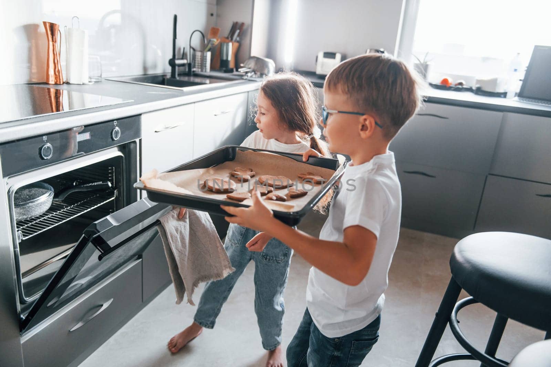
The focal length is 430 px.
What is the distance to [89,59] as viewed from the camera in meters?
2.06

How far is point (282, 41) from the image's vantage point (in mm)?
3408

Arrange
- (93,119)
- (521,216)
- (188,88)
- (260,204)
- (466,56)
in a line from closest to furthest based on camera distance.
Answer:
(260,204) → (93,119) → (188,88) → (521,216) → (466,56)

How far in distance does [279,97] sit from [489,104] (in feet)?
5.51

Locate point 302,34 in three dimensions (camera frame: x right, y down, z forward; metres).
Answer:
(0.21, -1.18, 3.38)

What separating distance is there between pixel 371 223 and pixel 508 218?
2.26 m

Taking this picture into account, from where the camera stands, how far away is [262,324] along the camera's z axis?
1547mm

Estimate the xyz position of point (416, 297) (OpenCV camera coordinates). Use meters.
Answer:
(0.69, 0.56, 2.08)

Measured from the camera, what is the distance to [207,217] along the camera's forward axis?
116 cm

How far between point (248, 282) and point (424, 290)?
885 millimetres

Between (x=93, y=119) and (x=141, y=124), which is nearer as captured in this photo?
(x=93, y=119)

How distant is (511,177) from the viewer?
2.53 metres

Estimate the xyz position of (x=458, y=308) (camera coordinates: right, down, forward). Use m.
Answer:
(0.58, 0.39, 1.35)

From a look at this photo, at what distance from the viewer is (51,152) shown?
3.87 ft

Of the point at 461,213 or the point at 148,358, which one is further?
the point at 461,213

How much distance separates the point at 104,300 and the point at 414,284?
4.88 feet

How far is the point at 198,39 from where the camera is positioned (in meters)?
2.99

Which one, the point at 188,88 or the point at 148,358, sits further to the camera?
the point at 188,88

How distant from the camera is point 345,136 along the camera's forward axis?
2.77 feet

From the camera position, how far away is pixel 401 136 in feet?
8.85

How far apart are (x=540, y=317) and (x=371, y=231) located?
51 cm

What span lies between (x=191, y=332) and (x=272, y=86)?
972mm

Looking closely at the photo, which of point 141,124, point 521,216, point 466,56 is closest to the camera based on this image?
point 141,124
